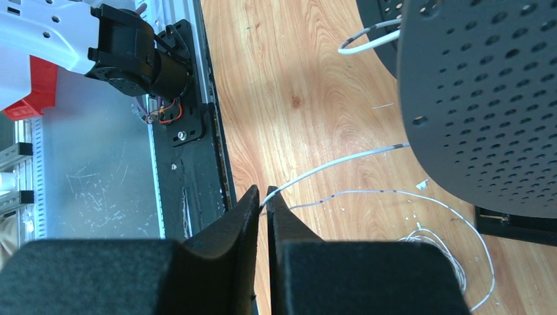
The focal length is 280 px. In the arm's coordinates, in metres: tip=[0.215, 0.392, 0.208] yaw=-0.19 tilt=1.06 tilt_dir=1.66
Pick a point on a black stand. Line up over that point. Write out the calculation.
Black stand: pixel (527, 229)
Spot straight below the gripper: (344, 192)
Error right in the picture ≈ 0.143 m
Error up in the picture ≈ -0.025 m
Picture right, in the arm's axes = (cos(yaw), sin(yaw)) = (cos(-0.19), sin(-0.19)) = (0.982, -0.189)
Picture up, in the arm's axes = (-sin(yaw), cos(yaw)) = (0.189, 0.982)
Move = error right × picture right + error up × picture up = 0.143 × (0.982, -0.189) + (-0.025) × (0.189, 0.982) = (0.136, -0.052) m
Target = tip + move = (0.215, 0.392) + (0.136, -0.052) = (0.351, 0.340) m
Distance to move = √(0.136² + (-0.052)²) = 0.146 m
Lined up already (within 0.02 m)? 0.146 ≥ 0.02, so no
